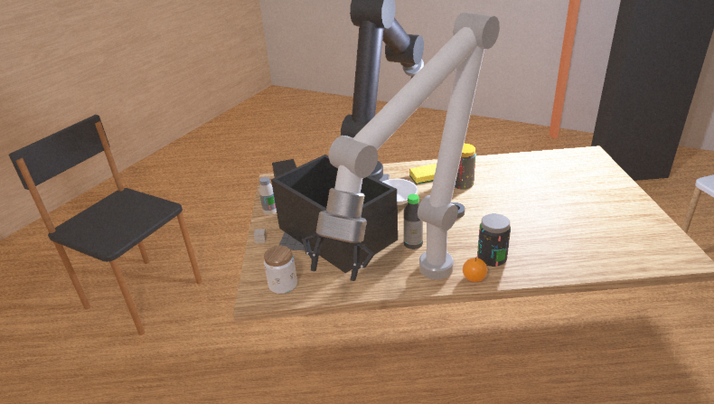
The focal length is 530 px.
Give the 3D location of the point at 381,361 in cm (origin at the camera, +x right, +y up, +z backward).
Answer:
(10.3, -66.0, -218.9)

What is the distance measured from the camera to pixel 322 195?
164.3 cm

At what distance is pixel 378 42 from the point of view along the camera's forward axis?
5.320ft

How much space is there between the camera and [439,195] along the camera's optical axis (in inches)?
49.10

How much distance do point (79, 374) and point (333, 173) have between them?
1.509 meters

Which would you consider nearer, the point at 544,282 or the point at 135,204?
the point at 544,282

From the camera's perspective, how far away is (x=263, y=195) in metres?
1.614

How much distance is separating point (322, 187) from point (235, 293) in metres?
1.187

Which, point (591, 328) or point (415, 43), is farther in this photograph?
point (591, 328)

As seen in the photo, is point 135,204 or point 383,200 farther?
point 135,204

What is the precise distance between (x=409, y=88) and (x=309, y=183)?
0.601 m

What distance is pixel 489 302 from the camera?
243.9cm

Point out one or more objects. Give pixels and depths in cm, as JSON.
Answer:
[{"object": "bottle", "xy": [412, 224], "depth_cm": 141.8}, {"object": "jar", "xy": [493, 239], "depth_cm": 133.0}, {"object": "sponge", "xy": [423, 173], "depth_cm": 174.9}]

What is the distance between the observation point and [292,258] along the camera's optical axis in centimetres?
132.2

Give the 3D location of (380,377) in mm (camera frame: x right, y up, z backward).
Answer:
(93, -704, -2120)

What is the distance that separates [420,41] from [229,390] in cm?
152.8

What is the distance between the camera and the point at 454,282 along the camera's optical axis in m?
1.340

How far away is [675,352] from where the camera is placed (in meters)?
2.142
